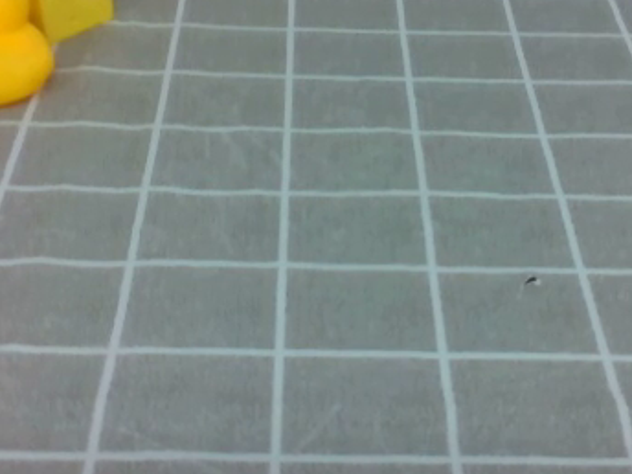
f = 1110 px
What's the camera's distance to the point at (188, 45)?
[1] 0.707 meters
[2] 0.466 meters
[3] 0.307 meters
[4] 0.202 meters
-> 2
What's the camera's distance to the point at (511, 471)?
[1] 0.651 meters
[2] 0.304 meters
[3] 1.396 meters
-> 2
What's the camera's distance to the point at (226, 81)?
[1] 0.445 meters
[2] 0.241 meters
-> 1
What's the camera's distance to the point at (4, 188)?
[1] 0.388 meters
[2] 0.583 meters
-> 1
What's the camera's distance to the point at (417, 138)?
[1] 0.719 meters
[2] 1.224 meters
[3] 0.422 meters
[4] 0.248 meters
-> 3
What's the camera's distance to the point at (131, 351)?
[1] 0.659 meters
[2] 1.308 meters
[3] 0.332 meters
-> 3
